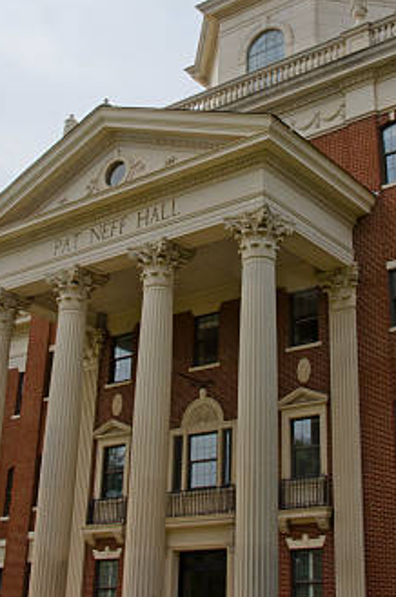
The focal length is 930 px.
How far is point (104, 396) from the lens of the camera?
31.3 m

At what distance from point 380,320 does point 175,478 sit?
810 cm

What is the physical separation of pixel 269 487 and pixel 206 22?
2320cm

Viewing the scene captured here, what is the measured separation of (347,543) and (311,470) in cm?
247

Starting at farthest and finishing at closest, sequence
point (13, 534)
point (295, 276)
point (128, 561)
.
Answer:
point (13, 534) > point (295, 276) > point (128, 561)

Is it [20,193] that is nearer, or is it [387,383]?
[387,383]

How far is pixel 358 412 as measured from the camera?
24.3 meters

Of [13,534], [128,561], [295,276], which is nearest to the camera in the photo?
[128,561]

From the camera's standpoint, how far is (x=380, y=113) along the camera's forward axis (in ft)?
87.8

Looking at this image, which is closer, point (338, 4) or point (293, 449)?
point (293, 449)

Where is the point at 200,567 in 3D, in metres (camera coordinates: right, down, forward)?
(0.08, 7.42, 26.72)

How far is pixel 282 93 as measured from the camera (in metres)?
28.7

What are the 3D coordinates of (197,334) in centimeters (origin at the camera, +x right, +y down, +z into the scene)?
(-3, 113, 2965)

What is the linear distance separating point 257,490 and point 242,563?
152 centimetres

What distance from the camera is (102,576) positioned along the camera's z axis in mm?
29133

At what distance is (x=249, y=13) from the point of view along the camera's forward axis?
36.1 metres

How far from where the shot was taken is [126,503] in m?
28.5

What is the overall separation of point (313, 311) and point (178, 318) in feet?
17.0

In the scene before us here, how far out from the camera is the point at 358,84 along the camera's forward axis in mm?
27337

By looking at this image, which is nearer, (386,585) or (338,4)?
(386,585)

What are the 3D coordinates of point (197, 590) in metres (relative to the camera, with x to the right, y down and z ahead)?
(-0.02, 8.06, 26.73)

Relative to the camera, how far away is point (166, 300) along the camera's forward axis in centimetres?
2466

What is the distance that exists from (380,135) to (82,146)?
8997mm
